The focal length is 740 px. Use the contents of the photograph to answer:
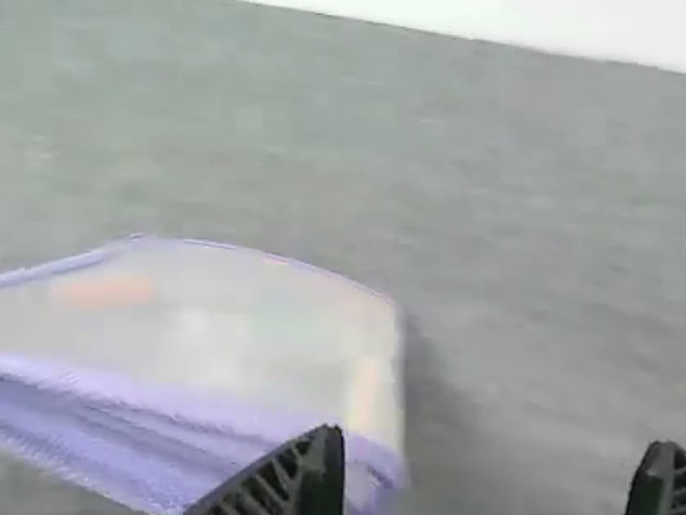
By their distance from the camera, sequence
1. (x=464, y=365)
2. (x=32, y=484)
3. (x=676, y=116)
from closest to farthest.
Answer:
(x=32, y=484) → (x=464, y=365) → (x=676, y=116)

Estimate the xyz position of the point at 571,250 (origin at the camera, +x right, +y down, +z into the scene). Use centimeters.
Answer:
(12.2, -0.4, 38.9)

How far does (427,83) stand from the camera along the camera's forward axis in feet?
1.628

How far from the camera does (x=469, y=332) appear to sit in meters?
0.349

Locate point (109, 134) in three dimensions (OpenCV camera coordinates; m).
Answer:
(-0.134, -0.070, 0.451)

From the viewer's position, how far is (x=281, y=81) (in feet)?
1.619

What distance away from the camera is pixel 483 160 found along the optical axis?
0.440m

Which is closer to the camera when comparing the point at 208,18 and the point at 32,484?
the point at 32,484

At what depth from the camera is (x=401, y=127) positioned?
461 mm

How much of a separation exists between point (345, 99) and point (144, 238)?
165 mm

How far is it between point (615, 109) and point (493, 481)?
0.289 m

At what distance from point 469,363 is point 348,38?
0.286 m

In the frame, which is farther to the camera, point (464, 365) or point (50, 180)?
point (50, 180)

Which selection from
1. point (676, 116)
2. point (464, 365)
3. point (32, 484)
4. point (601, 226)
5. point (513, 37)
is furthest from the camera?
point (513, 37)

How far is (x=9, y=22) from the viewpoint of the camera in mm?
533

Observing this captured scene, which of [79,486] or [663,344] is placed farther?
[663,344]

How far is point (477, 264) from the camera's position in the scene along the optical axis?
381 millimetres

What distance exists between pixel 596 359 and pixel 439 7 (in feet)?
0.996

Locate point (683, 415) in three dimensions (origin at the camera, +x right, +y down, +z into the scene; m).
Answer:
(0.151, 0.070, 0.317)

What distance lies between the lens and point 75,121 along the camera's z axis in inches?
18.05

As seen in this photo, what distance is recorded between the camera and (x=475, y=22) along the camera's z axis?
1.766ft

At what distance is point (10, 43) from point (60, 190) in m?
0.156

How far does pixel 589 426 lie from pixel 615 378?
0.103 feet
